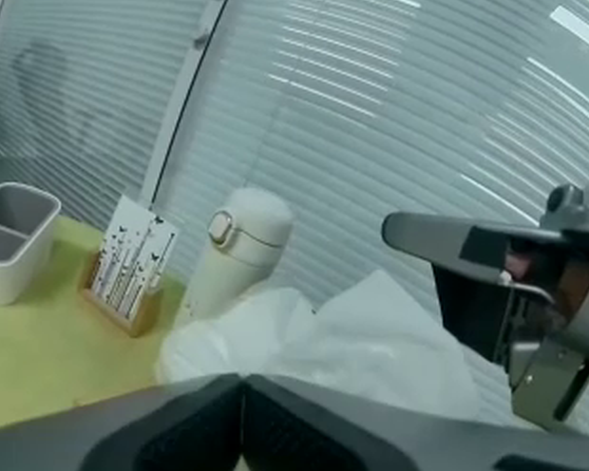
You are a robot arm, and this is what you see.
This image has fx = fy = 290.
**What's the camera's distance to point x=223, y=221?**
about 7.9 inches

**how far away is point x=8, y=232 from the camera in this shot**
about 8.6 inches

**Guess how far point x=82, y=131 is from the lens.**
about 20.2 inches

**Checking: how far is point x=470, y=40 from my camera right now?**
about 13.9 inches

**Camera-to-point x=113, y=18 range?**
about 17.4 inches

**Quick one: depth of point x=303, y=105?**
about 16.9 inches

